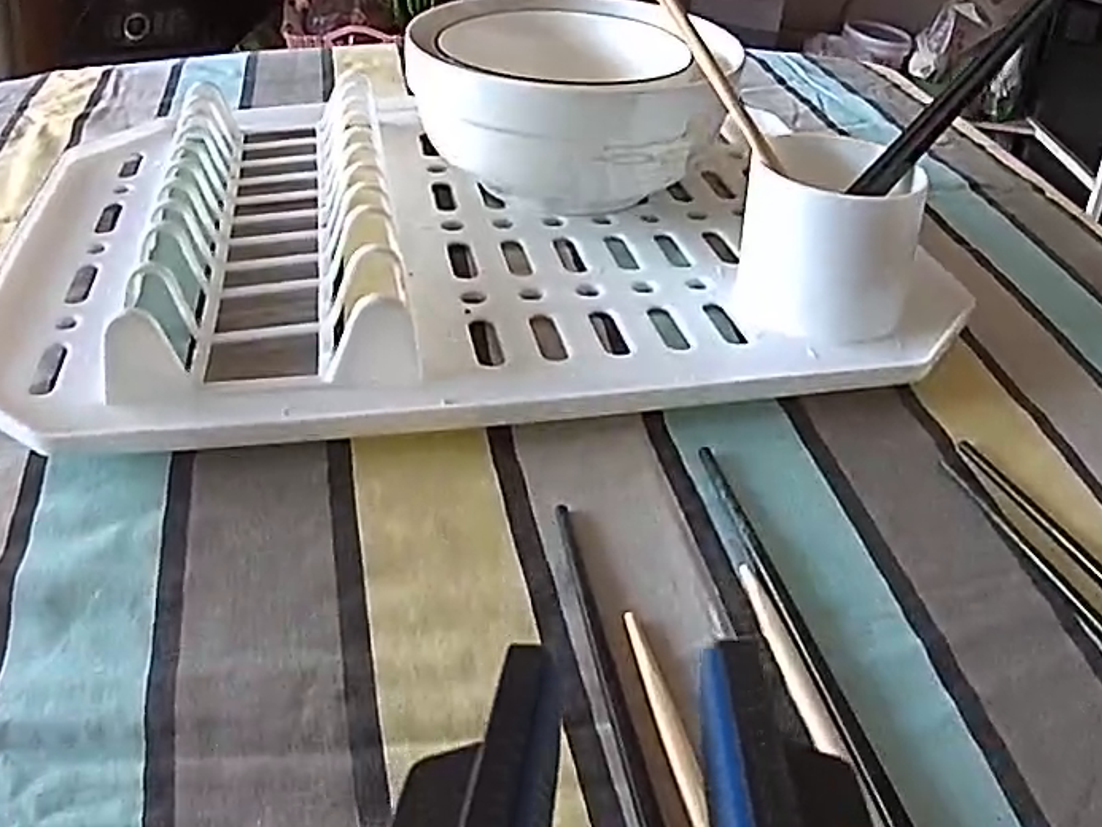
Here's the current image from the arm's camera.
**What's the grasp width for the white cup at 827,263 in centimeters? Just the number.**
6.5

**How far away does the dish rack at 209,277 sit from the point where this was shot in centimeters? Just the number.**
36.1

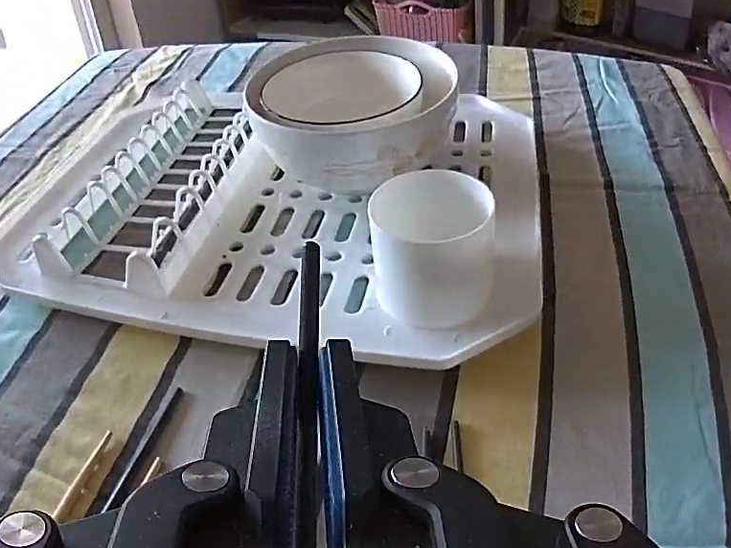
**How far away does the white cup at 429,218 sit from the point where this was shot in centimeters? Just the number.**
32.2

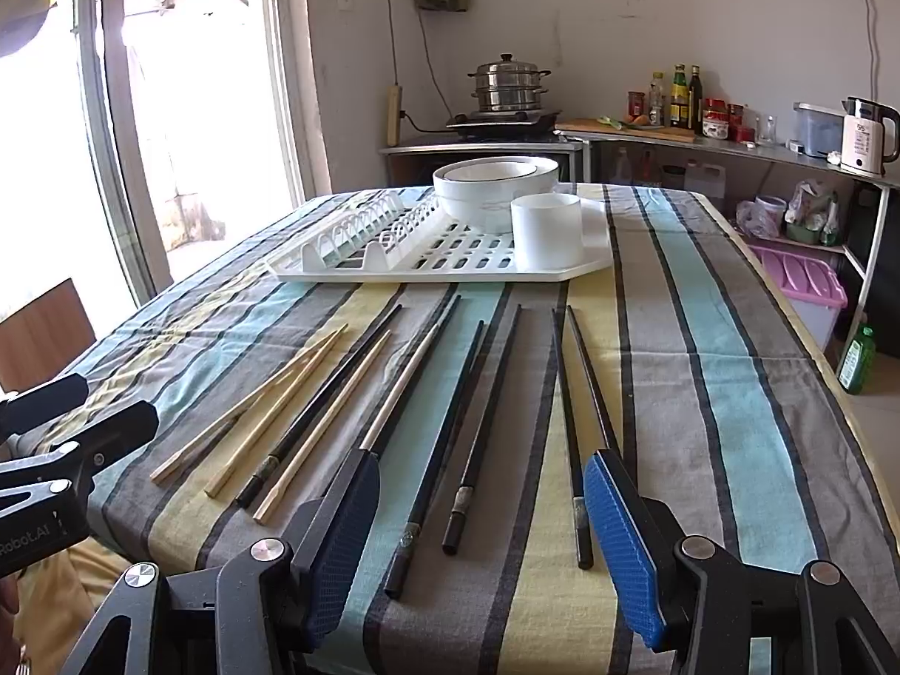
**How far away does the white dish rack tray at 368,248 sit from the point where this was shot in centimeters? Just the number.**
44.8

